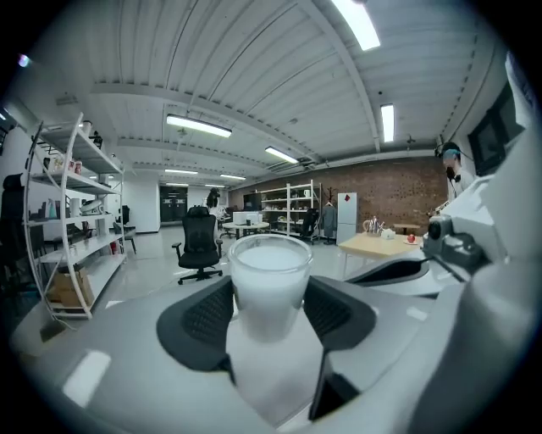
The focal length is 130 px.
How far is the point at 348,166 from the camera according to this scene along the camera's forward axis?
8.626ft

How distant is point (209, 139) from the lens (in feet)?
7.006

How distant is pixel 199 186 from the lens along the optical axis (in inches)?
166.42

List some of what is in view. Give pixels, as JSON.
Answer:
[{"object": "cup", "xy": [269, 284]}]

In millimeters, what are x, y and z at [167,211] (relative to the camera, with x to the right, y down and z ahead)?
(-3728, -161, 3936)

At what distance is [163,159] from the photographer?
2.645 meters

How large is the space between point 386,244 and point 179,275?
2.134 metres

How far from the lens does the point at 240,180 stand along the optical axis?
4420 mm

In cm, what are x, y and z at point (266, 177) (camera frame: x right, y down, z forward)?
(-10.6, -127.5, 413.7)

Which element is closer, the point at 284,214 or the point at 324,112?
the point at 324,112

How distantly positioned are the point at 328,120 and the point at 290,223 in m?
2.498

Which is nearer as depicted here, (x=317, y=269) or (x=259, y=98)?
(x=259, y=98)

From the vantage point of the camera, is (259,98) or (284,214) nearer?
(259,98)

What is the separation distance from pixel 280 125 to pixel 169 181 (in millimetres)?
4255

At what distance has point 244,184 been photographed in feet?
14.305

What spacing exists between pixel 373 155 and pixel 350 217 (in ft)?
4.564

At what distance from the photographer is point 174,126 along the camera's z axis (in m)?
1.548

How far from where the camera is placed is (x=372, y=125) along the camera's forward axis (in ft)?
4.237
